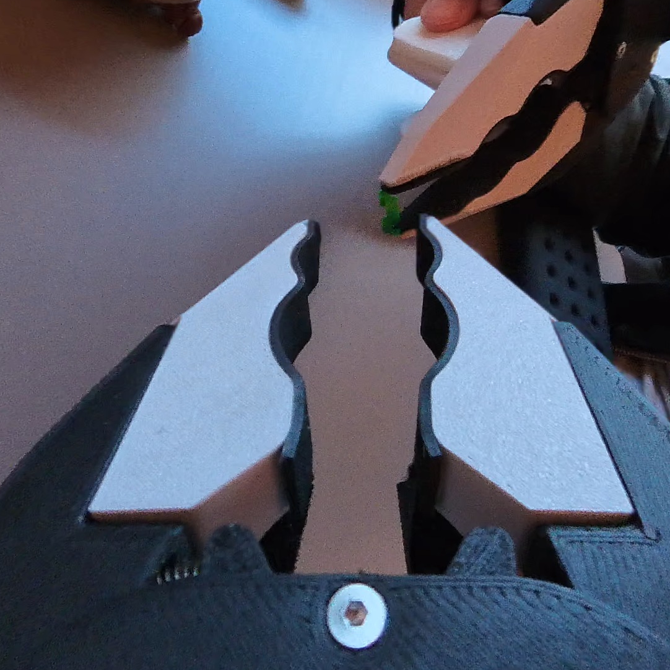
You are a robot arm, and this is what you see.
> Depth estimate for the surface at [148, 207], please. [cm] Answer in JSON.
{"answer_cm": 21.1}
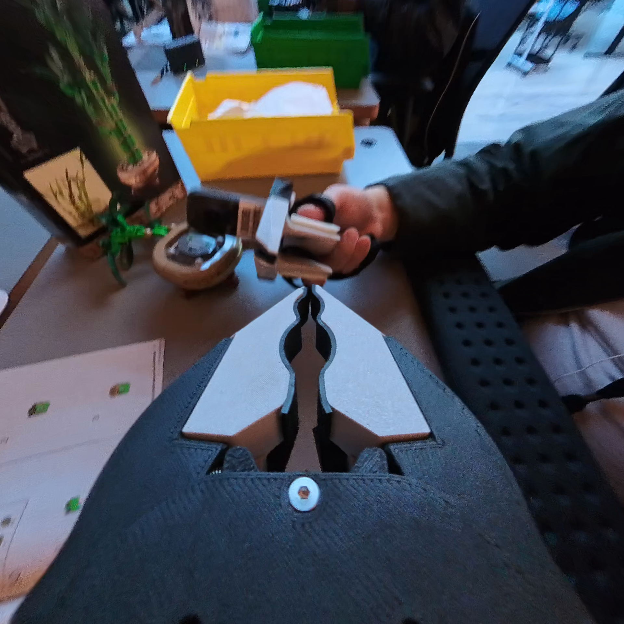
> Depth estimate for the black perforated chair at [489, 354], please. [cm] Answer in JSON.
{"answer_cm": 26.9}
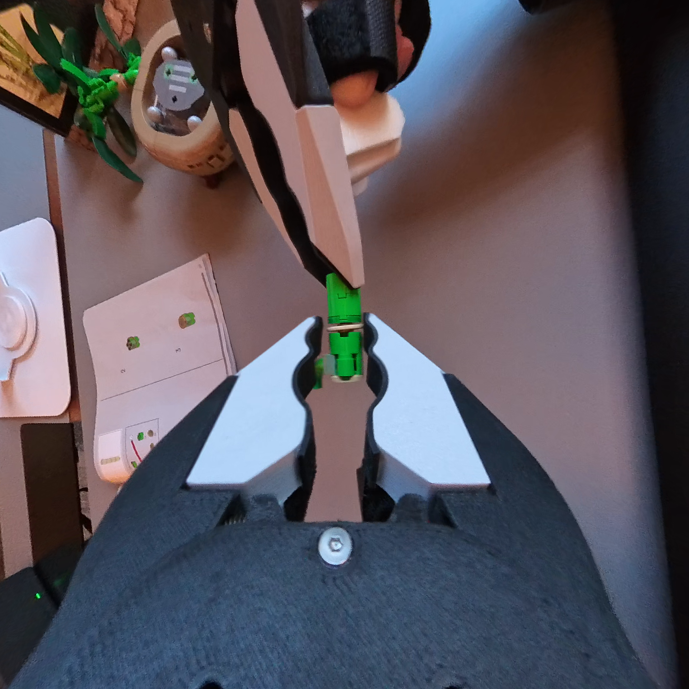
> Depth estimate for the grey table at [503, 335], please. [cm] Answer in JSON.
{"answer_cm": 19.2}
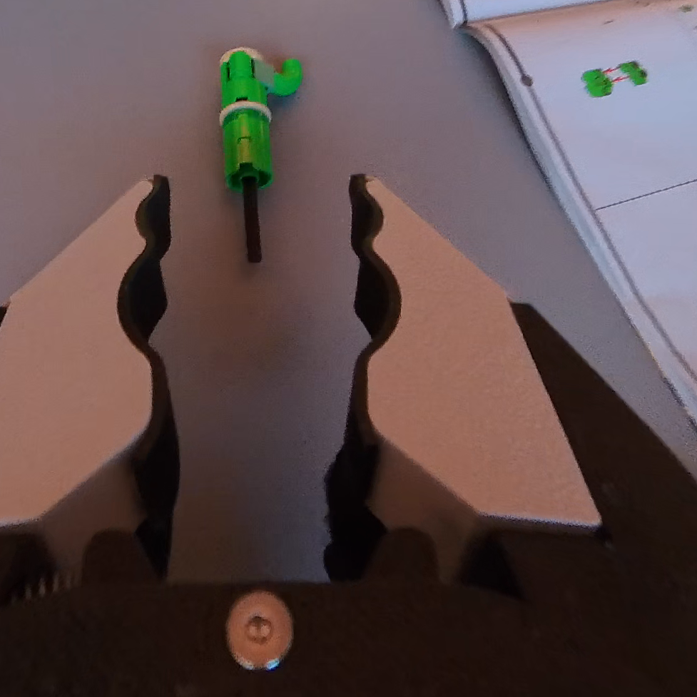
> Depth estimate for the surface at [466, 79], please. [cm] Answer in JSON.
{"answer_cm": 22.5}
